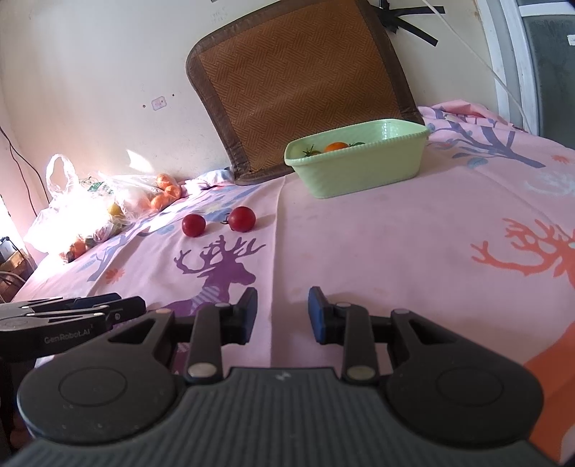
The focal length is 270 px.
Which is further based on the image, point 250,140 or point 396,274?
point 250,140

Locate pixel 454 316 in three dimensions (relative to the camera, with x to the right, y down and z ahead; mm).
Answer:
(93, 46, 118)

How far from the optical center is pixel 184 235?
32.4 cm

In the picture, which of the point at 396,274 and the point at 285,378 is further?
the point at 396,274

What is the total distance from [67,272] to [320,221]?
0.443m

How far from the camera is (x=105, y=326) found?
0.465ft

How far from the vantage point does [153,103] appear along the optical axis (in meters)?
0.476

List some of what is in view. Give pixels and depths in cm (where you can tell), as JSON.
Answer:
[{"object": "brown woven cushion", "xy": [306, 83], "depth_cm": 43.1}, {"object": "orange fruit", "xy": [336, 147]}, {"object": "clear plastic bag", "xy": [104, 208]}, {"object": "pale green basket", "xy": [359, 172], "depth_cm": 26.3}]

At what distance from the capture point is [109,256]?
0.352 meters

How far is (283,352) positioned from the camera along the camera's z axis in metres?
0.135

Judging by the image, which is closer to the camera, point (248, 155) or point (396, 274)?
point (396, 274)

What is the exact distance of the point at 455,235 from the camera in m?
0.167

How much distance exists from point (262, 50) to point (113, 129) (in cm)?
38.4

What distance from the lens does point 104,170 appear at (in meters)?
0.553

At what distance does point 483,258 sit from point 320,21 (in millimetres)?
458

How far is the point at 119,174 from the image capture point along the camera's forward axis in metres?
0.559

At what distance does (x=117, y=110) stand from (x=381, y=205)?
581mm

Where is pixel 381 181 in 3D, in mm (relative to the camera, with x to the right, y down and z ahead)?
(107, -54, 270)
